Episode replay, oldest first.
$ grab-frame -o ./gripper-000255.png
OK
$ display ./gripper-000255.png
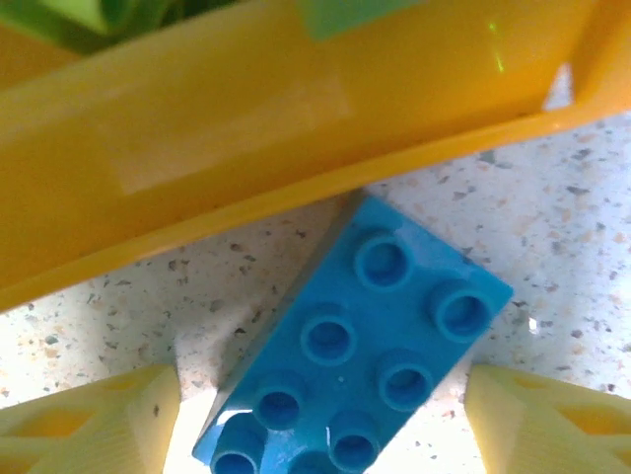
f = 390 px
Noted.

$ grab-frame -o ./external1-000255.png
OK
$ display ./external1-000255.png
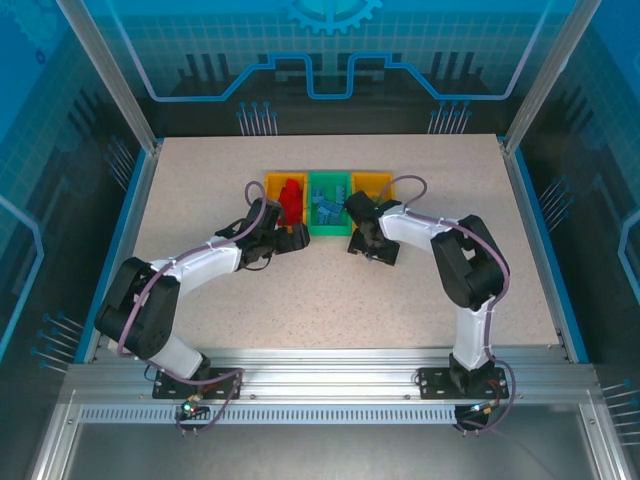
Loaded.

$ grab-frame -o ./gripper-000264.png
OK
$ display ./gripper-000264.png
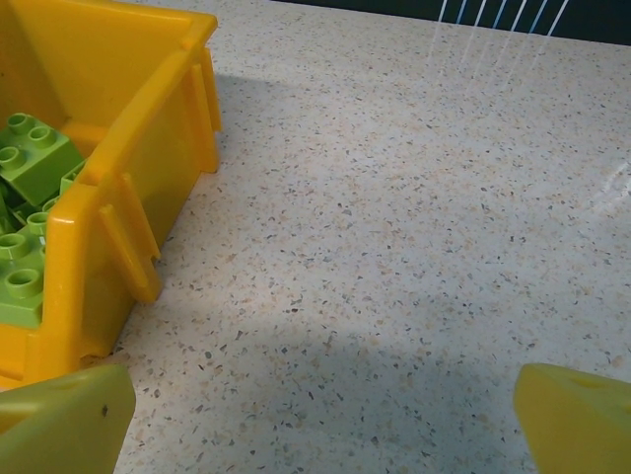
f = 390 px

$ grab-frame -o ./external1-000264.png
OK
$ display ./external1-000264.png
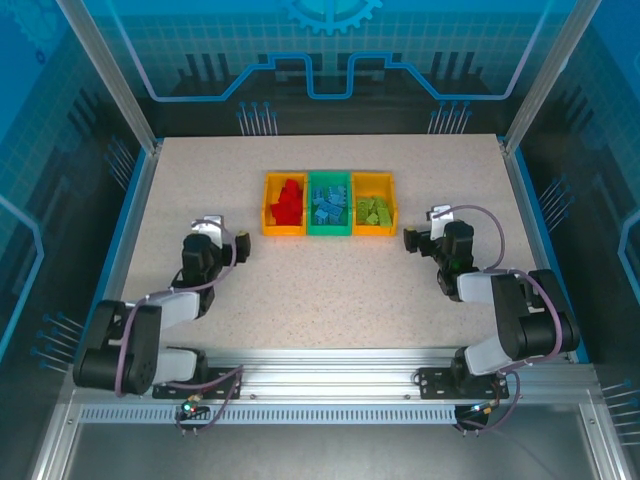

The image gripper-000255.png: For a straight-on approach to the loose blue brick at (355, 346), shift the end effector 0.5 cm right and 2.7 cm up.
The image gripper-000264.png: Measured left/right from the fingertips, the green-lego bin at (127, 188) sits 6.7 cm left.
